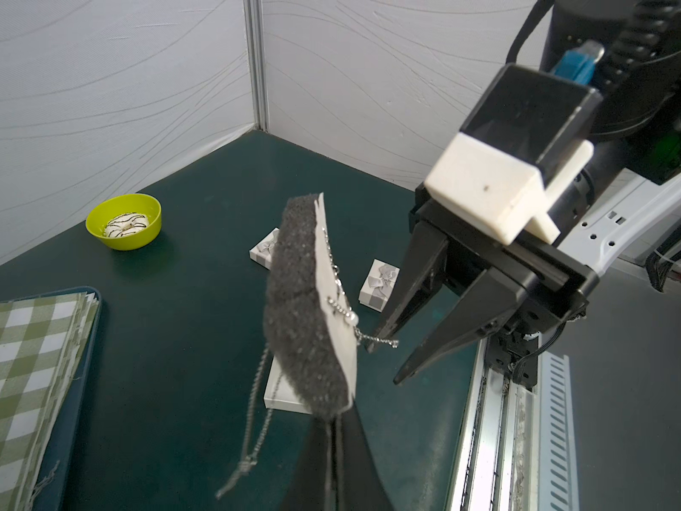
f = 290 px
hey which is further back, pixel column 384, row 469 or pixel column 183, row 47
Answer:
Seen from the camera, of pixel column 384, row 469 and pixel column 183, row 47 the further one is pixel column 183, row 47.
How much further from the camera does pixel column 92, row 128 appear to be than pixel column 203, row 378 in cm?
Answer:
The extra depth of pixel column 92, row 128 over pixel column 203, row 378 is 12.5 cm.
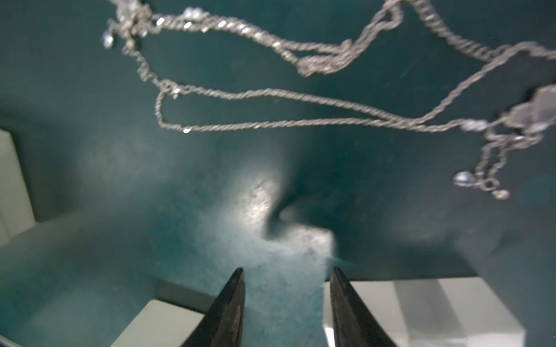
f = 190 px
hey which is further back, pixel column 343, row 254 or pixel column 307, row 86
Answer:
Seen from the camera, of pixel column 343, row 254 and pixel column 307, row 86 the further one is pixel column 343, row 254.
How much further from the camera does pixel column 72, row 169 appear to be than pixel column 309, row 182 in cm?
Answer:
The extra depth of pixel column 72, row 169 over pixel column 309, row 182 is 3.2 cm.
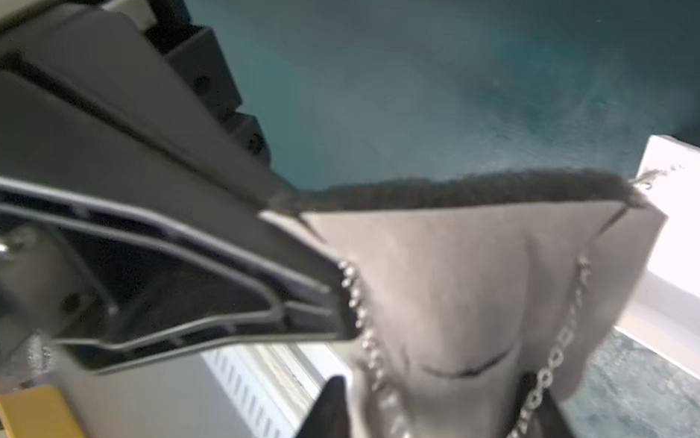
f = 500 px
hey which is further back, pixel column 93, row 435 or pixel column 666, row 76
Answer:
Seen from the camera, of pixel column 93, row 435 and pixel column 666, row 76 the further one is pixel column 93, row 435.
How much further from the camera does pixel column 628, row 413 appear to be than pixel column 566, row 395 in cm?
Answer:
The extra depth of pixel column 628, row 413 over pixel column 566, row 395 is 13.3 cm.
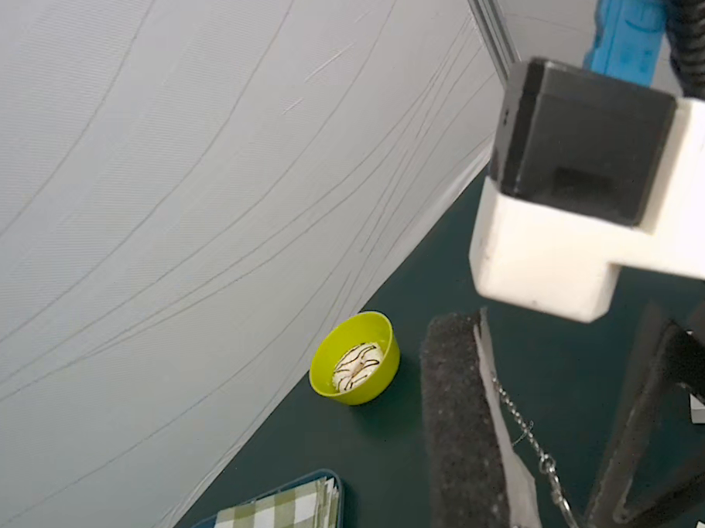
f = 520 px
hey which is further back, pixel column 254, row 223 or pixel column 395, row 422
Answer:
Seen from the camera, of pixel column 254, row 223 and pixel column 395, row 422 the further one is pixel column 254, row 223.
